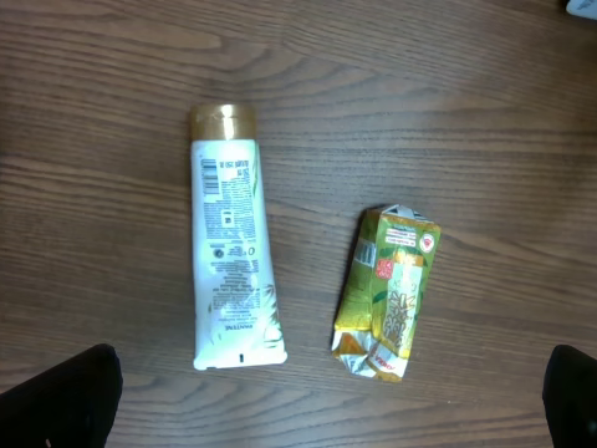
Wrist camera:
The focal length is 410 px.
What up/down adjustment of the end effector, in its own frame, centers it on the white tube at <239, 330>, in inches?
It's 5.8 inches down.

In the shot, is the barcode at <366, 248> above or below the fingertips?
In the shot, the barcode at <366, 248> is above the fingertips.

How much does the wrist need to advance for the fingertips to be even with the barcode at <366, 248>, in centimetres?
Approx. 21.4 centimetres.

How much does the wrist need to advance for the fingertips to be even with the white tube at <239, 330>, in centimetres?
Approx. 18.3 centimetres.

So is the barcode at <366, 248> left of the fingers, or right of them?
From what I can see, right.

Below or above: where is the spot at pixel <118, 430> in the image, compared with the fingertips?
The spot at pixel <118, 430> appears below the fingertips in the image.

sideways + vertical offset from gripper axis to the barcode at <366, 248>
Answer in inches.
Go 1.3 inches right and 3.5 inches down.

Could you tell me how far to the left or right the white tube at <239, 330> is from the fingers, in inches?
Looks like 2.7 inches left.

